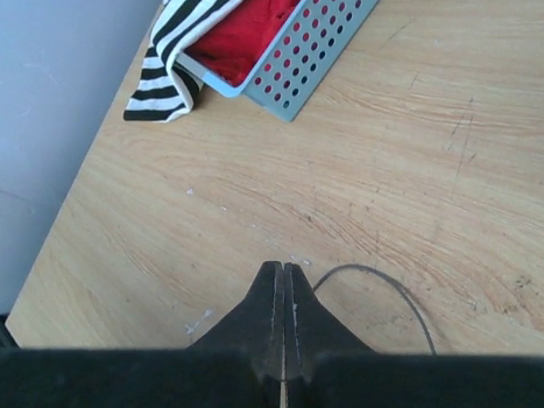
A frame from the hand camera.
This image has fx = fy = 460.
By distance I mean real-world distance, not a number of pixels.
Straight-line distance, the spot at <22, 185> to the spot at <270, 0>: 50.8 centimeters.
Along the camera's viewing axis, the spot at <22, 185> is 75.2 centimeters out.
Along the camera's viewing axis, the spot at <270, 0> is 50.1 centimeters out.
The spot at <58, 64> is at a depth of 74.0 centimeters.
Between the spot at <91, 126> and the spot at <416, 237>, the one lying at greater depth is the spot at <91, 126>.
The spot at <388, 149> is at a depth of 39.4 centimeters.
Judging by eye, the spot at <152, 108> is 64.5 centimeters from the camera.
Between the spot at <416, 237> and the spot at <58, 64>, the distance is 64.1 centimeters.
